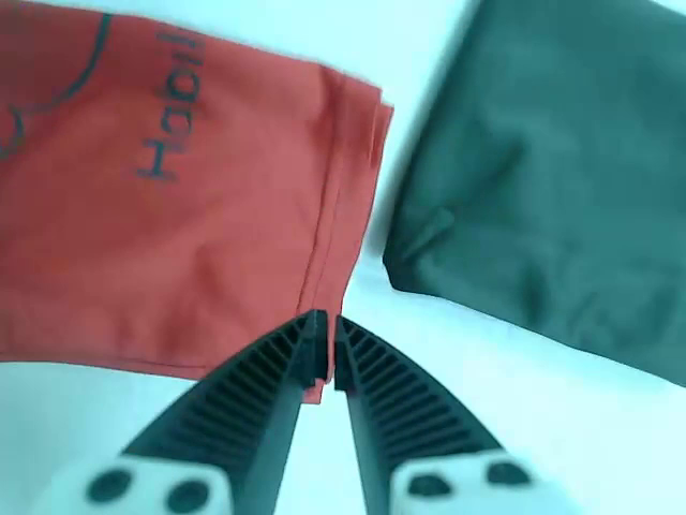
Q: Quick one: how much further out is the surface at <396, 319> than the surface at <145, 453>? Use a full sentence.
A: The difference in camera distance, the surface at <396, 319> minus the surface at <145, 453>, is 5.9 in.
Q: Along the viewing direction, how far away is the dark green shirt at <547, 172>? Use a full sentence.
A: Looking through the camera, the dark green shirt at <547, 172> is about 7.9 in away.
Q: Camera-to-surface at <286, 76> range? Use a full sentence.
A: From where the picture was taken, the surface at <286, 76> is about 8.0 in away.
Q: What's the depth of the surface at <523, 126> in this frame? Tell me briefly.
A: The depth of the surface at <523, 126> is 7.9 in.
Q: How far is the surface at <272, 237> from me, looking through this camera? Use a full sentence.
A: The distance between the lens and the surface at <272, 237> is 8.4 in.
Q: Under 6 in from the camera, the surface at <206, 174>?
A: nope
